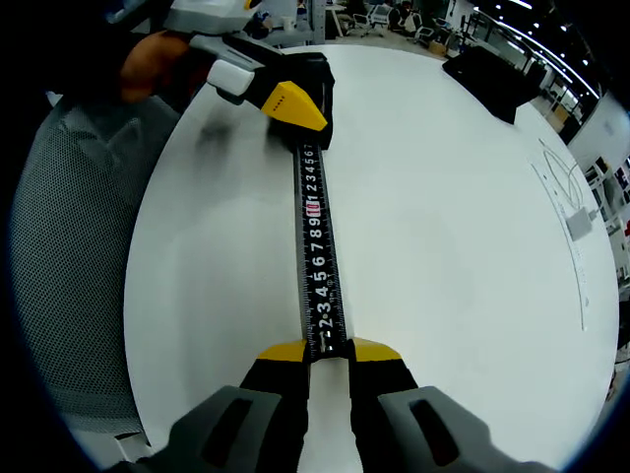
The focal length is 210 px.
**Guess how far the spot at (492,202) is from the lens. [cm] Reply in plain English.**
The camera is separated from the spot at (492,202) by 16.9 cm.

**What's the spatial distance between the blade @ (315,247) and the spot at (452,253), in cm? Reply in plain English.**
The blade @ (315,247) and the spot at (452,253) sit about 11.1 cm from each other.

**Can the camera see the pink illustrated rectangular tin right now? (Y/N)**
N.

